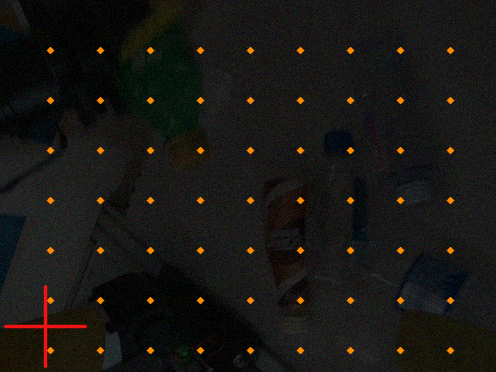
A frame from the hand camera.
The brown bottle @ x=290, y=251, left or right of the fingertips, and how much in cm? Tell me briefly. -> About 4.2 centimetres to the right, I think.
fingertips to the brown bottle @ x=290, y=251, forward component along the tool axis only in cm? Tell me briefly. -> Something like 27.7 centimetres.
